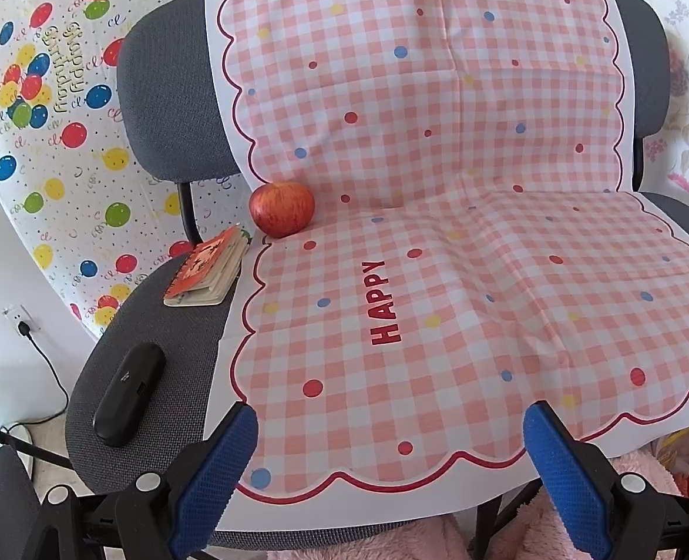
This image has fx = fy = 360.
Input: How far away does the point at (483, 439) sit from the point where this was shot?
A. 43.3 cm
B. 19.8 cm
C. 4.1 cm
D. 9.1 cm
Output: B.
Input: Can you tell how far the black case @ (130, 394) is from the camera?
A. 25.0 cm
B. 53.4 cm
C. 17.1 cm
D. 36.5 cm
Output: A.
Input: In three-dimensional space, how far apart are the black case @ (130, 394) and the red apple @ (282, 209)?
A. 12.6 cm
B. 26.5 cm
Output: B.
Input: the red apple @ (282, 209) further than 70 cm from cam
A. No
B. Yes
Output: A.
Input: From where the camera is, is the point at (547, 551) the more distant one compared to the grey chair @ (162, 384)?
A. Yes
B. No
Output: B.
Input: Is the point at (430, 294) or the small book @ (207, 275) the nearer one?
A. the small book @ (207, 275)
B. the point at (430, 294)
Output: B.
